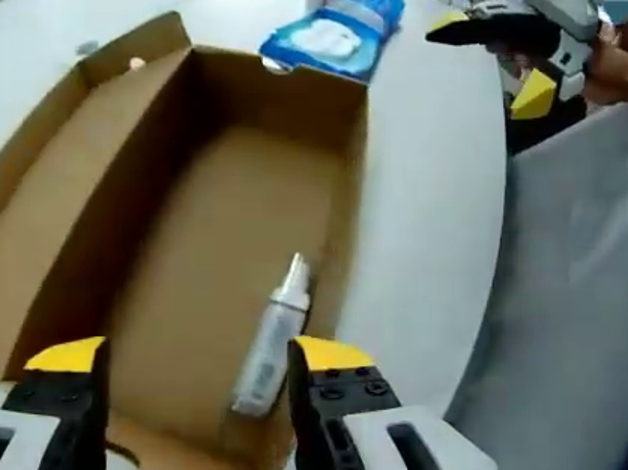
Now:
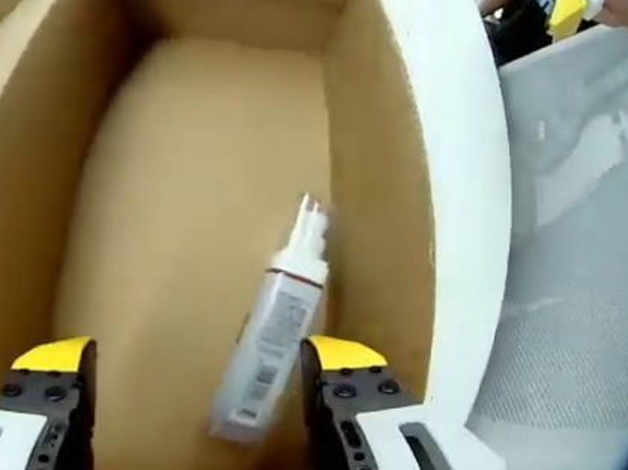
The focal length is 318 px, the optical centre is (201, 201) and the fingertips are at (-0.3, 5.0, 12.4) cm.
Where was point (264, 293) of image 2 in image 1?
[266, 316]
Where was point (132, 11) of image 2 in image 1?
[205, 98]
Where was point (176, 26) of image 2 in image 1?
[236, 114]
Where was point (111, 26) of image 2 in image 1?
[190, 108]
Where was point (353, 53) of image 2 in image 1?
[351, 155]
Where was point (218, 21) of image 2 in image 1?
[267, 115]
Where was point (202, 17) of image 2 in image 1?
[255, 110]
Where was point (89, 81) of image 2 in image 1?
[170, 148]
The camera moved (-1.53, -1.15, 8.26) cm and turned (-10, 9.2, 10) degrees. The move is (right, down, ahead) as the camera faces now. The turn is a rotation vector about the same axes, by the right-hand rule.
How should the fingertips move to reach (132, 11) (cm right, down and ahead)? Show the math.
Match in image 1: (205, 98)
Lens distortion: too large to triangulate
Depth ≈ 18.6 cm
Right of the camera ≈ -4.7 cm
Down from the camera ≈ -13.1 cm
Offset = (right, down, depth) − fingertips = (-4.7, -13.1, 18.6) − (-0.3, 5.0, 12.4) = (-4.4, -18.1, 6.2) cm
Between the fingers? no
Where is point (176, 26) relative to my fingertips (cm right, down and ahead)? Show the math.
Match in image 1: (236, 114)
Lens distortion: too large to triangulate
Depth ≈ 20.0 cm
Right of the camera ≈ -1.8 cm
Down from the camera ≈ -12.4 cm
Offset = (right, down, depth) − fingertips = (-1.8, -12.4, 20.0) − (-0.3, 5.0, 12.4) = (-1.5, -17.4, 7.6) cm
Between the fingers? no
